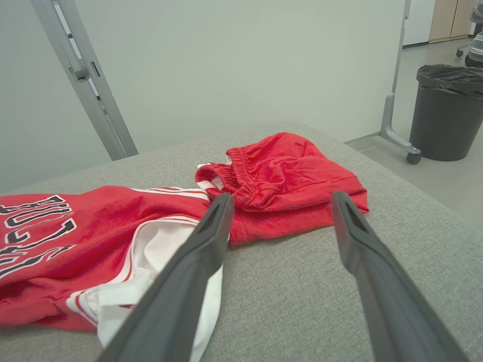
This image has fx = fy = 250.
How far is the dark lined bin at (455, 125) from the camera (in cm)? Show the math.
Physical span ≈ 36.9 cm
Edges: (452, 161), (462, 66)
Apparent span = sqrt((462 - 452)^2 + (161 - 66)^2) = 96 px
Depth = focal length * physical span / apparent span = 250 * 36.9 / 96 = 96.1 cm
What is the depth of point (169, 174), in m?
0.368
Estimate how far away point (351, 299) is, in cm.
20.0
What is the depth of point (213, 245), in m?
0.083
